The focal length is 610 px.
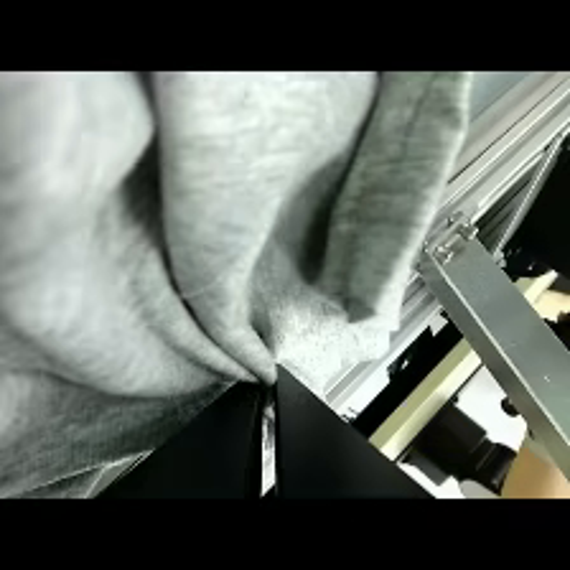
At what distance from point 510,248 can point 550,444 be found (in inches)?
9.08

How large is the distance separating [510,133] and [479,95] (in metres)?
0.062

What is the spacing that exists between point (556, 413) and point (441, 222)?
0.104 m

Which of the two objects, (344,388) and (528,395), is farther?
(344,388)

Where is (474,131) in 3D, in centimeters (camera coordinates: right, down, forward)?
(10.5, -8.3, 30.7)

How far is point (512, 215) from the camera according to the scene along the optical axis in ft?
1.324

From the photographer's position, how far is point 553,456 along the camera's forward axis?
0.839ft

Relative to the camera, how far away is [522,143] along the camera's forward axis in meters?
0.337

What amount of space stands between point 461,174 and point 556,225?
0.458ft

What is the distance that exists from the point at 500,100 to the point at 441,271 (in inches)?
3.84

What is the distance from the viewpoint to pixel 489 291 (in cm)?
28.9

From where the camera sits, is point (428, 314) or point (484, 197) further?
point (428, 314)

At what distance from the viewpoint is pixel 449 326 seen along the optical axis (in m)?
0.530

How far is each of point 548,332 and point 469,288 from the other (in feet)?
0.135

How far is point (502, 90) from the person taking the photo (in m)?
0.305

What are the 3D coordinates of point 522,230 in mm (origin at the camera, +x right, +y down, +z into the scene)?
(186, -47, 443)

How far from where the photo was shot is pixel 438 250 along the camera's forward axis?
29.3 centimetres

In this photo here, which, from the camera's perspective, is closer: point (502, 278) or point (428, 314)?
point (502, 278)

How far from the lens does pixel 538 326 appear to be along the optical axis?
0.283 metres

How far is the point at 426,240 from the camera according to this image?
29.8cm

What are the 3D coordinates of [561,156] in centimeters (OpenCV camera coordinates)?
(18.3, -8.6, 37.8)
